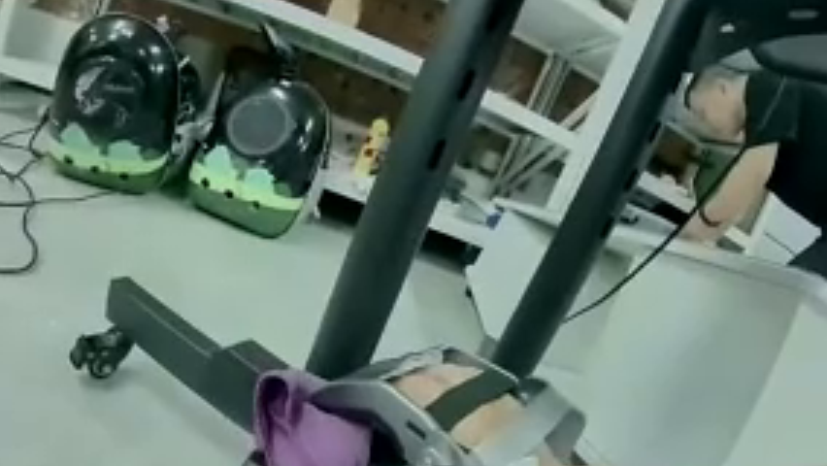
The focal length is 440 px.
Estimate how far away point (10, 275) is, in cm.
52.2
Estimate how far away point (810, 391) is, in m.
0.436
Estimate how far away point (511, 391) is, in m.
0.282
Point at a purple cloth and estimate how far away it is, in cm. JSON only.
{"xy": [313, 449], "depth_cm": 25.5}
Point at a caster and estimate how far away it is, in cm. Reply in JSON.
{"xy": [100, 356], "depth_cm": 43.6}
